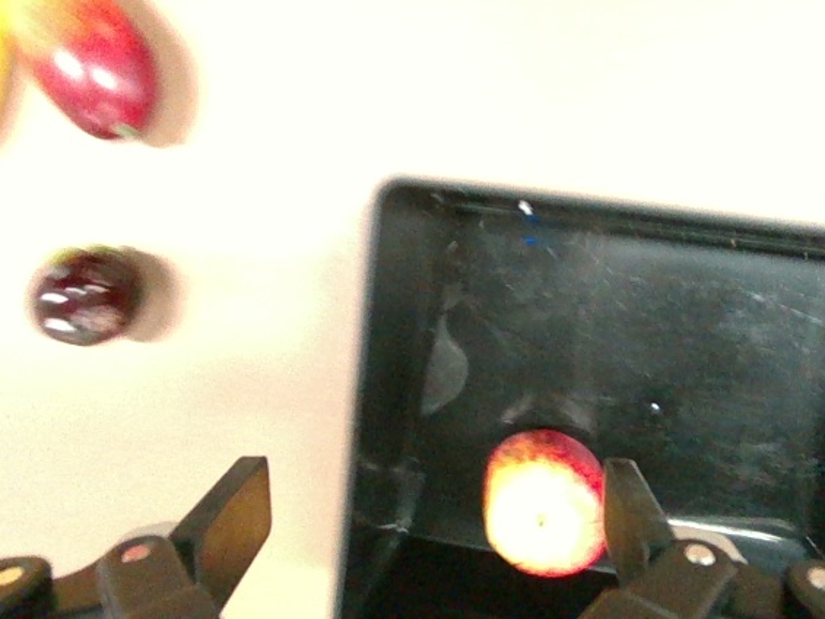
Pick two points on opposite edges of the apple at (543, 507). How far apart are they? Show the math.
True size ≈ 7.7 cm
Edges: (542, 429), (545, 577)
Size in the image = √((545 - 542)² + (577 - 429)²) = 148 px
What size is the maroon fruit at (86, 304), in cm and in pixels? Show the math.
True size ≈ 5.9 cm
Edges: (86, 250), (86, 345)
Size in the image = 345 - 250 = 95 px
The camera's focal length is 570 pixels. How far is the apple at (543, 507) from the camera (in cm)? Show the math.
Distance from the camera = focal length × true size / size in the image = 570 × 7.7 / 148 = 29.7 cm
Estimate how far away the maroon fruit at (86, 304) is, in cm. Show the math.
Distance from the camera = focal length × true size / size in the image = 570 × 5.9 / 95 = 35.4 cm
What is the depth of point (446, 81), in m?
0.342
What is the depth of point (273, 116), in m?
0.359
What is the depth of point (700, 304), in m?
0.335
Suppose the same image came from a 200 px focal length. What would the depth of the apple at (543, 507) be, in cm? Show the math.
Distance from the camera = focal length × true size / size in the image = 200 × 7.7 / 148 = 10.4 cm
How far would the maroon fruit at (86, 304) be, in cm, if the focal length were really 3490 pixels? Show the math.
Distance from the camera = focal length × true size / size in the image = 3490 × 5.9 / 95 = 216.7 cm
